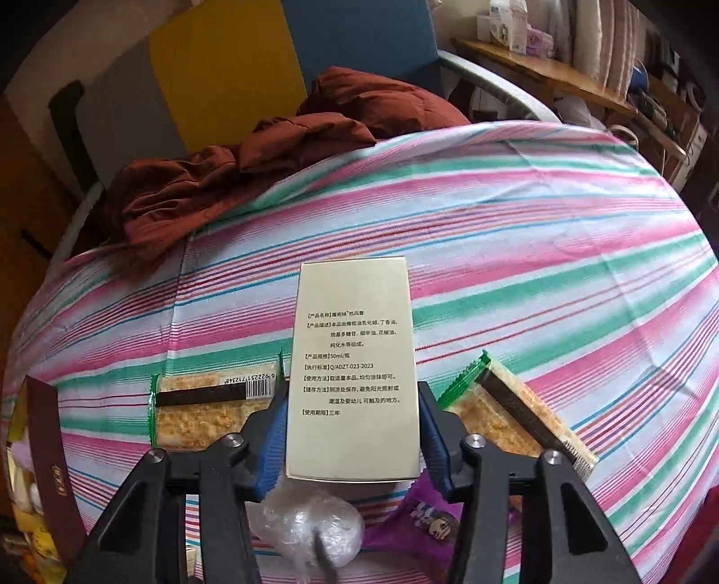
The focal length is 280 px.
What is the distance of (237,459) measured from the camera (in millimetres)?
70

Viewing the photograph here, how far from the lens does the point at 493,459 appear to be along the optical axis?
66mm

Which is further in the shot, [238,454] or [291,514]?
[291,514]

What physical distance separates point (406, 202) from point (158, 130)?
807 mm

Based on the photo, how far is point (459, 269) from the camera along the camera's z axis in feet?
0.57

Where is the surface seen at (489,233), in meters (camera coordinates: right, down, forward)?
(0.103, -0.061, 0.185)

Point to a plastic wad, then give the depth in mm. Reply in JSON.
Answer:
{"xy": [341, 528], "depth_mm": 90}

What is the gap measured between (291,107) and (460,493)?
0.80 meters

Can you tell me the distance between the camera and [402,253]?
0.19 m

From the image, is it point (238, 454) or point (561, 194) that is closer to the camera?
point (238, 454)

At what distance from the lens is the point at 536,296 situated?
158 millimetres

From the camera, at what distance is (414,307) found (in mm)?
167

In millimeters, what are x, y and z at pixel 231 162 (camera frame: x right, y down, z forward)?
(-115, -143, 215)

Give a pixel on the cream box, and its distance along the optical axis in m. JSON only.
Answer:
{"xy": [353, 373], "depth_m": 0.106}

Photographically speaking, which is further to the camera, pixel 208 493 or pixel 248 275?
pixel 248 275

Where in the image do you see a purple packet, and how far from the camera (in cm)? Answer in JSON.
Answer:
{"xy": [427, 526], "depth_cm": 9.1}

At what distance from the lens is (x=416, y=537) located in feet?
0.29

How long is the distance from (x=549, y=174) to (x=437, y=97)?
29.9 centimetres

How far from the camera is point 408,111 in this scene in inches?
12.88

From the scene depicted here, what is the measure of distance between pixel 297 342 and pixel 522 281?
153 millimetres
